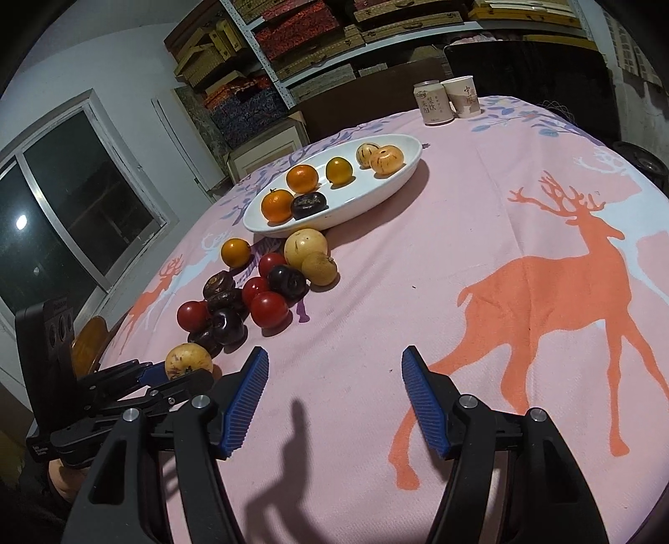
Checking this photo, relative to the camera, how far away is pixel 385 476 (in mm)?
96

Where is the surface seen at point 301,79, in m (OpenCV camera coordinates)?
(-0.199, -1.176, 1.118)

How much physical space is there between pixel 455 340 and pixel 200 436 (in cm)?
13.0

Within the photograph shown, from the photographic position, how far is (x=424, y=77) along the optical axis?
923 millimetres

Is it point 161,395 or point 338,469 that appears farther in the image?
point 161,395

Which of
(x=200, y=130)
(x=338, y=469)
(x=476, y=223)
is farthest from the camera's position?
(x=200, y=130)

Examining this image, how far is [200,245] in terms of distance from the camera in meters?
0.442

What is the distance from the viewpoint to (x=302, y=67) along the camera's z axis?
1.034 meters

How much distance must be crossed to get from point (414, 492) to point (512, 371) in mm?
76

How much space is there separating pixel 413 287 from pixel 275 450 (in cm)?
13.9

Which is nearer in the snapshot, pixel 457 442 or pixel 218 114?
pixel 457 442

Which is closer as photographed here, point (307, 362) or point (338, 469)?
point (338, 469)

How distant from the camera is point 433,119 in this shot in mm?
404

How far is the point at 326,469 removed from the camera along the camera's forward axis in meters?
0.109

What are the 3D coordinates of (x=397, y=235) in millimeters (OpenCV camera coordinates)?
(53, -44, 221)

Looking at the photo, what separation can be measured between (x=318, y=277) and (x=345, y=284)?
22mm

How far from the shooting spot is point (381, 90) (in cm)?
104.4

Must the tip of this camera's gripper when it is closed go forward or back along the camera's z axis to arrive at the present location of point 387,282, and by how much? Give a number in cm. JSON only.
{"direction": "forward", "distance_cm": 5.7}

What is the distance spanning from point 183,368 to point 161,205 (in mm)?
1536

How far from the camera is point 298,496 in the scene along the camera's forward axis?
4.01 inches

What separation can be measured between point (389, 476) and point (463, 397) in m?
0.059

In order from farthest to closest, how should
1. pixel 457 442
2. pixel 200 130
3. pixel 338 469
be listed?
1. pixel 200 130
2. pixel 338 469
3. pixel 457 442

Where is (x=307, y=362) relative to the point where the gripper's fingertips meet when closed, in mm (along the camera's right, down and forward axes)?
(-20, 15, 37)

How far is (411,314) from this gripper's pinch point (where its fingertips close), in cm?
5.8

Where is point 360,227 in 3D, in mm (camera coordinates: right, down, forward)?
(24, -59, 258)

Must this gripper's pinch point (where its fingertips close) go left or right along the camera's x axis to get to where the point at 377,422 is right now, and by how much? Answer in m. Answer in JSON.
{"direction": "right", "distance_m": 0.020}

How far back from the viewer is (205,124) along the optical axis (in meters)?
1.398
